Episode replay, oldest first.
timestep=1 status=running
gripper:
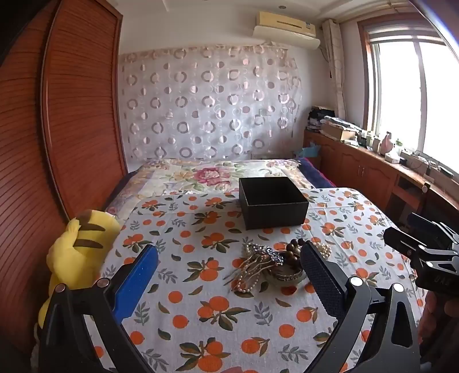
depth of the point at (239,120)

approx. 6.7 feet

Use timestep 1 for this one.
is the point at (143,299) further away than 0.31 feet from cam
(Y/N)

Y

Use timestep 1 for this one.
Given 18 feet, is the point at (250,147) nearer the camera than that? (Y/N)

Y

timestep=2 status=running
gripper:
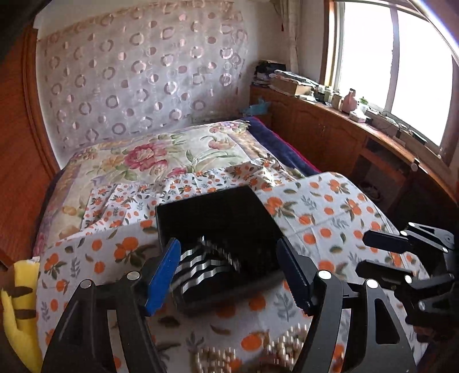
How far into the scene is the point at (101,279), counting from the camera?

approx. 0.6 feet

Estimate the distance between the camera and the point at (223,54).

approx. 4.8 feet

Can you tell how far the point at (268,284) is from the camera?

approx. 0.5 feet

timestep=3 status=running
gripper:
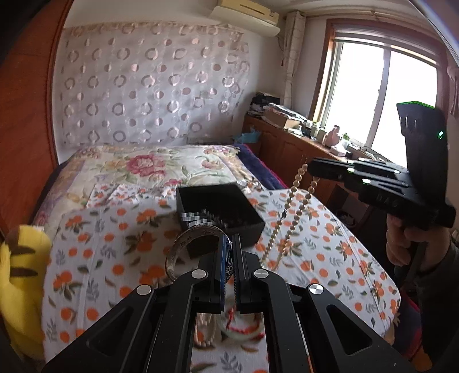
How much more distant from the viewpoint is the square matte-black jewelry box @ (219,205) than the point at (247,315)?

approx. 0.6 feet

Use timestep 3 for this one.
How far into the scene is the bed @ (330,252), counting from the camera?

approx. 1.1 feet

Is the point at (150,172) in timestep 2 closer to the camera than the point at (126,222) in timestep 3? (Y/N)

N

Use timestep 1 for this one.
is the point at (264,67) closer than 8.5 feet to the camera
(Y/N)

Y

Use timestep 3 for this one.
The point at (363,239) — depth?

approx. 2.3 feet

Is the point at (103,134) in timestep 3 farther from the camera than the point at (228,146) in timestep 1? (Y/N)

N

